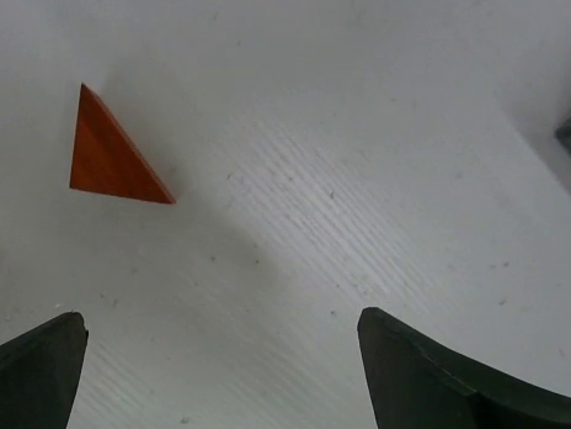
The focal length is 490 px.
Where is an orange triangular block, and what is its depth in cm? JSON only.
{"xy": [108, 165], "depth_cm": 19.4}
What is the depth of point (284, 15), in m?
0.218
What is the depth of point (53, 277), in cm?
22.8
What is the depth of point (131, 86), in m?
0.218
